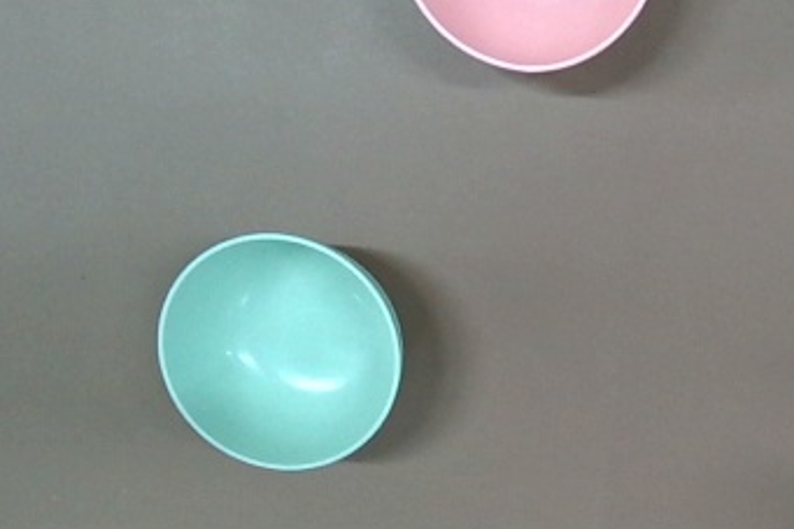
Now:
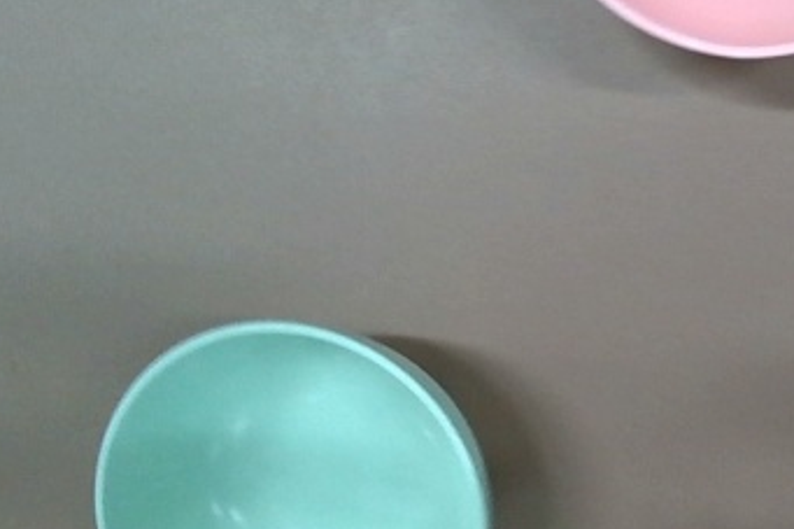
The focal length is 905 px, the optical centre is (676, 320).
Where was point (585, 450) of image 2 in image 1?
[463, 311]
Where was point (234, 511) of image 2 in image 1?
[242, 356]
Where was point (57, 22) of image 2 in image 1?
[107, 50]
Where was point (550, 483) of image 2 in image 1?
[442, 333]
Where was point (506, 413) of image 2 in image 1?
[412, 290]
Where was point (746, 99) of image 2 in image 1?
[547, 90]
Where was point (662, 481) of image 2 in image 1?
[511, 328]
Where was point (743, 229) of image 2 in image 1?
[551, 169]
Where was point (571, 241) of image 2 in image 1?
[446, 180]
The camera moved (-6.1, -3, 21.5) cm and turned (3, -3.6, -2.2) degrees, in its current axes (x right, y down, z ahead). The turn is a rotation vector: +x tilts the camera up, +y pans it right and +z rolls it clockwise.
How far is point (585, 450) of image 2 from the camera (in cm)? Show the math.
Same point in image 1: (463, 311)
Lens distortion: small
Corrected for the turn = (463, 311) rotated by (-3, 3.6, 2.2) degrees = (522, 351)
Disparity in y = 351 − 450 = -99 px
Pixels from centre = 351 − 320 = 31 px
Depth = (focal length × move down − pixels from centre × move ahead) / disparity = (905 × (-3) − 31 × 21.5) / (-99) = (-2715 − 666.5) / (-99) = -3381.5 / (-99) = 34.2 cm
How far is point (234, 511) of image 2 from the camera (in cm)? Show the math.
Same point in image 1: (242, 356)
Lens distortion: small
Corrected for the turn = (242, 356) rotated by (-3, 3.6, 2.2) degrees = (307, 387)
Disparity in y = 387 − 511 = -124 px
Pixels from centre = 387 − 320 = 67 px
Depth = (focal length × move down − pixels from centre × move ahead) / disparity = (905 × (-3) − 67 × 21.5) / (-124) = (-2715 − 1440.5) / (-124) = -4155.5 / (-124) = 33.5 cm
